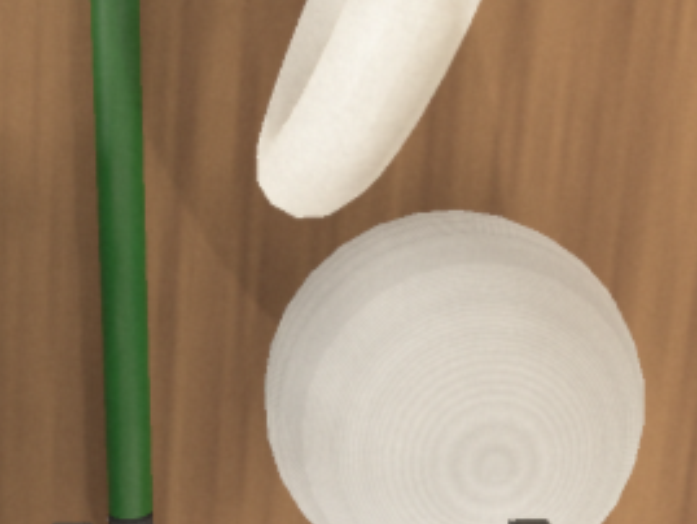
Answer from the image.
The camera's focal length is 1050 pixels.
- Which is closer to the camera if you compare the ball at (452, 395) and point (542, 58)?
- The ball at (452, 395) is closest.
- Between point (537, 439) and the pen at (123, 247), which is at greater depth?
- The pen at (123, 247), I'd say.
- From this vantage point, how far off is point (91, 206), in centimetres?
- About 17.8 centimetres.
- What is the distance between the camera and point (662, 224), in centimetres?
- Estimated at 18.9 centimetres.
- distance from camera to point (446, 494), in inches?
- About 5.3 inches from the camera.
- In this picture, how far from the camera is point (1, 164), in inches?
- I'd estimate 6.9 inches.
